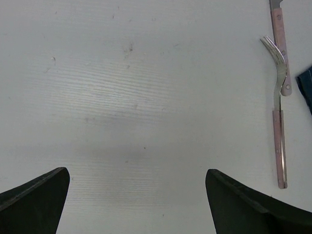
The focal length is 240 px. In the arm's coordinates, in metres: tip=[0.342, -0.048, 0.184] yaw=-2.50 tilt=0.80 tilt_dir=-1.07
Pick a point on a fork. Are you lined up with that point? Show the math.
Fork: at (280, 142)
Going straight down, the gripper lands at: (123, 147)
Error right in the picture ≈ 0.223 m
Error up in the picture ≈ 0.007 m
Picture right, in the arm's axes = (cos(yaw), sin(yaw)) = (cos(-2.50), sin(-2.50)) = (-0.801, -0.598)
Picture up, in the arm's axes = (-sin(yaw), cos(yaw)) = (0.598, -0.801)
Move = error right * picture right + error up * picture up = 0.223 * (-0.801, -0.598) + 0.007 * (0.598, -0.801) = (-0.174, -0.139) m
New position = tip + move = (0.342, -0.048) + (-0.174, -0.139) = (0.168, -0.187) m
Distance to move = sqrt((-0.174)^2 + (-0.139)^2) = 0.223 m
Lined up (within 0.02 m)? 0.223 >= 0.02, so no
